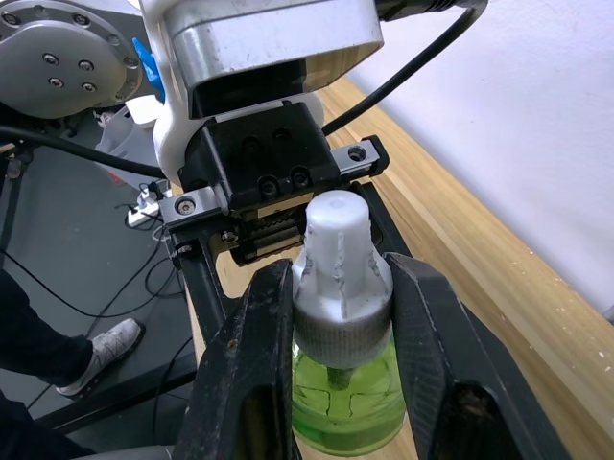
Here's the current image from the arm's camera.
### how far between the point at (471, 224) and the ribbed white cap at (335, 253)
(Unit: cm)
31.6cm

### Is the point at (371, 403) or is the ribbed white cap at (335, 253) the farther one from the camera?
The point at (371, 403)

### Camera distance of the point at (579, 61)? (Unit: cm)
20.6cm

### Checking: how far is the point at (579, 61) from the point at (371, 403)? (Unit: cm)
22.2cm

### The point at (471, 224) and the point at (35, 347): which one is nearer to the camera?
The point at (471, 224)

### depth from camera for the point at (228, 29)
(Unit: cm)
7.1cm

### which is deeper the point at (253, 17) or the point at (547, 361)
The point at (547, 361)

